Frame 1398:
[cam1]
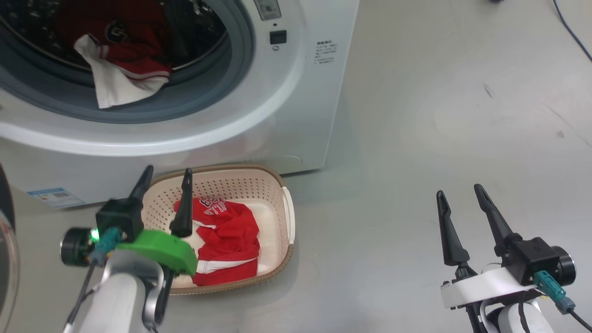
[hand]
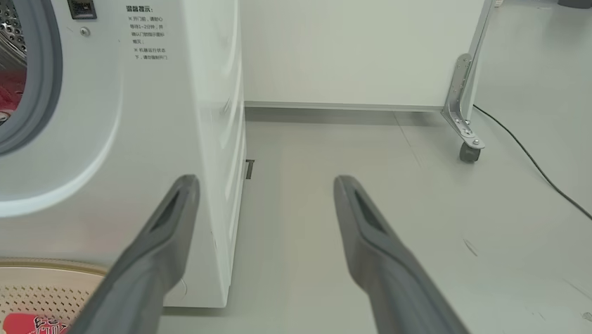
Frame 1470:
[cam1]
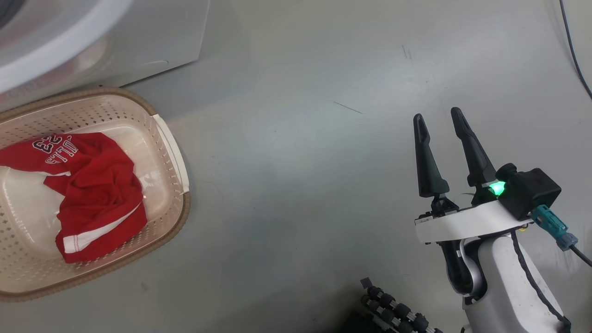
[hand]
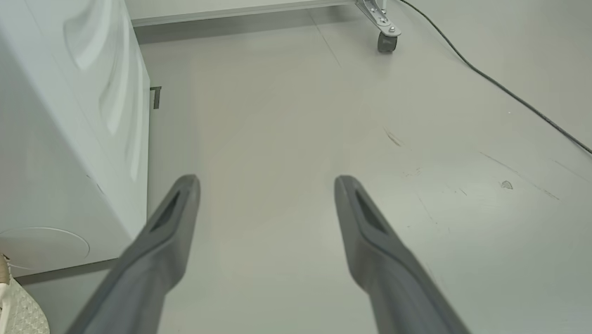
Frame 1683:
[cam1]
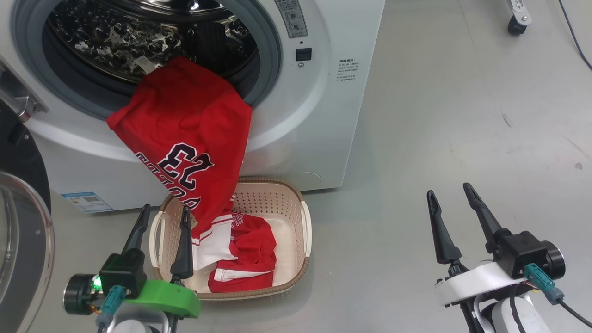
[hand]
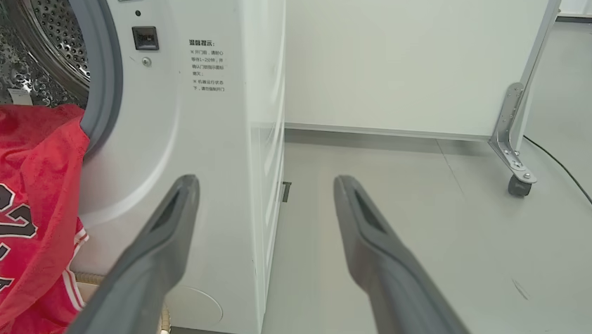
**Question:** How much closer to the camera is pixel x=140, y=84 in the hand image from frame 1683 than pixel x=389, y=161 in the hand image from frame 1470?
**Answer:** 31.9 centimetres

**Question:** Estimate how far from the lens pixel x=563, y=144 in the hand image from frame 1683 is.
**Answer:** ~113.5 centimetres

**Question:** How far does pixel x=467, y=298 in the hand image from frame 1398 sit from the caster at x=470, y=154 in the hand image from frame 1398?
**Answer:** ~43.5 centimetres

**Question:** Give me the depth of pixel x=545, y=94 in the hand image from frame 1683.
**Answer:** ~151.7 centimetres

